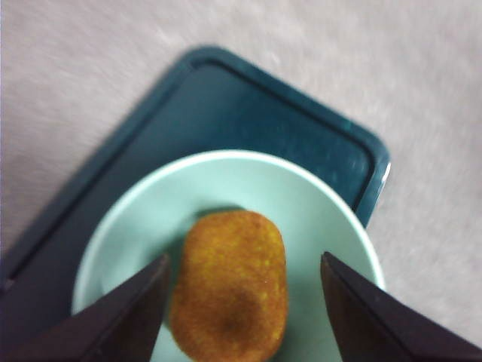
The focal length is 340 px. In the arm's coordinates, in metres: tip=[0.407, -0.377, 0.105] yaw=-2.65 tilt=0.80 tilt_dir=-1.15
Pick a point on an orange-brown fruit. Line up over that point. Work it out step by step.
Orange-brown fruit: at (230, 283)
Where the gripper would land: (244, 276)
Error right in the image ~ -0.005 m
Error up in the image ~ -0.003 m
Image right, in the arm's axes = (cos(yaw), sin(yaw)) = (cos(-2.65), sin(-2.65)) = (-0.882, -0.472)
Image up, in the arm's axes = (-sin(yaw), cos(yaw)) = (0.472, -0.882)
Move = error right * image right + error up * image up = -0.005 * (-0.882, -0.472) + (-0.003) * (0.472, -0.882) = (0.003, 0.005) m
Target = tip + move = (0.407, -0.377) + (0.003, 0.005) = (0.410, -0.372) m
Length of the move = sqrt(0.003**2 + 0.005**2) = 0.006 m
Already lined up (within 0.02 m)? 0.006 < 0.02, so yes
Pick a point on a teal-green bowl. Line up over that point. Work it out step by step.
Teal-green bowl: at (150, 219)
Where the gripper would land: (244, 276)
Error right in the image ~ -0.045 m
Error up in the image ~ 0.029 m
Image right, in the arm's axes = (cos(yaw), sin(yaw)) = (cos(-2.65), sin(-2.65)) = (-0.882, -0.472)
Image up, in the arm's axes = (-sin(yaw), cos(yaw)) = (0.472, -0.882)
Move = error right * image right + error up * image up = -0.045 * (-0.882, -0.472) + 0.029 * (0.472, -0.882) = (0.053, -0.004) m
Target = tip + move = (0.407, -0.377) + (0.053, -0.004) = (0.460, -0.381) m
Length of the move = sqrt(0.053**2 + (-0.004)**2) = 0.053 m
Already lined up (within 0.02 m)? 0.053 >= 0.02, so no
